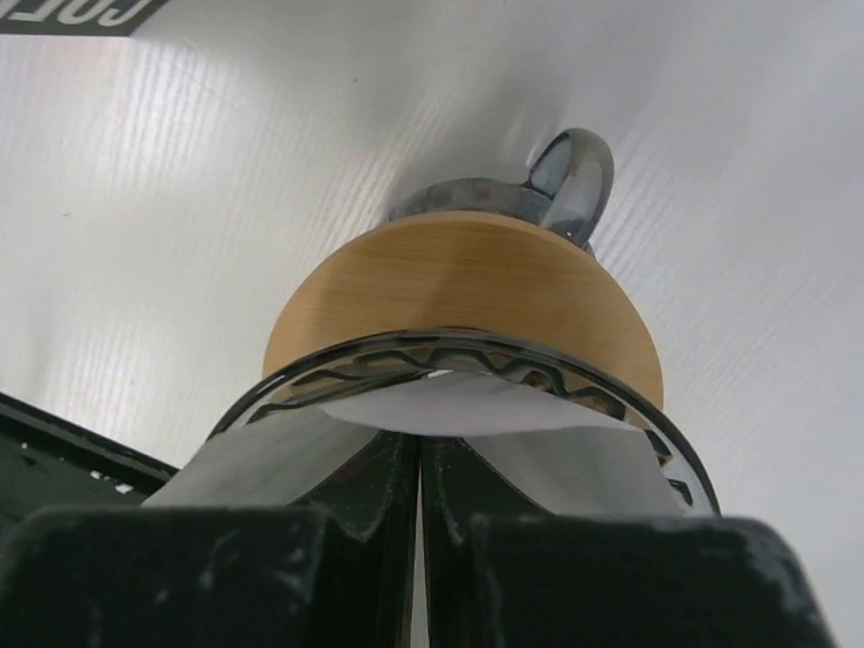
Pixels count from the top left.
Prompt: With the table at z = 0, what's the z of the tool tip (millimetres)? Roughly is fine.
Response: 114 mm

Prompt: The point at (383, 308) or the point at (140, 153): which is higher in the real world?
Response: The point at (383, 308)

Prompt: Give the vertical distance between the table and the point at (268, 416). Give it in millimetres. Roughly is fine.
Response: 161 mm

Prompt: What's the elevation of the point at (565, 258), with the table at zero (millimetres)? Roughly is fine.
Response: 104 mm

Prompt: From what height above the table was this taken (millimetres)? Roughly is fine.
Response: 240 mm

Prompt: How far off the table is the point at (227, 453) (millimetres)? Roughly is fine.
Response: 170 mm

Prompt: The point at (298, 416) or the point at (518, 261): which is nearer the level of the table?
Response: The point at (518, 261)

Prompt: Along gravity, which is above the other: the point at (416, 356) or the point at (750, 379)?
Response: The point at (416, 356)

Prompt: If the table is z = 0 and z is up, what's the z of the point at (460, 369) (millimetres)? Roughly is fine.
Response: 153 mm

